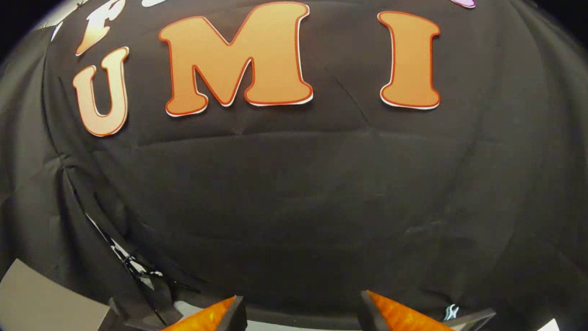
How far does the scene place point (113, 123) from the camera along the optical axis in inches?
22.13

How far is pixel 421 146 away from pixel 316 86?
32.2cm

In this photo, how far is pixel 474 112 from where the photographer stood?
50.1cm

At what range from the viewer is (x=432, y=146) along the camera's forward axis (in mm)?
551

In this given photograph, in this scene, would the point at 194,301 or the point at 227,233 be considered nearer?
the point at 227,233

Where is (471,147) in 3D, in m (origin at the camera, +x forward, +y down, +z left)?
(0.539, -0.087, -0.518)

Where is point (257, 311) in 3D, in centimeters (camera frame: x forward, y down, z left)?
(92.1, 81.7, 19.1)

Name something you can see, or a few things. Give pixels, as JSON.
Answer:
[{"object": "grey panel", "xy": [40, 313]}]

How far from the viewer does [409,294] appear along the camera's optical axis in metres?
0.760

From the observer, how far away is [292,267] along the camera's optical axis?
73.3 centimetres

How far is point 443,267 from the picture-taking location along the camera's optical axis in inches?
27.22

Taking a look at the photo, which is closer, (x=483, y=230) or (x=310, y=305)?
(x=483, y=230)

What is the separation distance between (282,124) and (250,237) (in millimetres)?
415

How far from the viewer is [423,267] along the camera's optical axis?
0.697 m

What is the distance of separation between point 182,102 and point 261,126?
0.740 feet

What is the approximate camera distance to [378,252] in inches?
26.75

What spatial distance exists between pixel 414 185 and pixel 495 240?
498mm
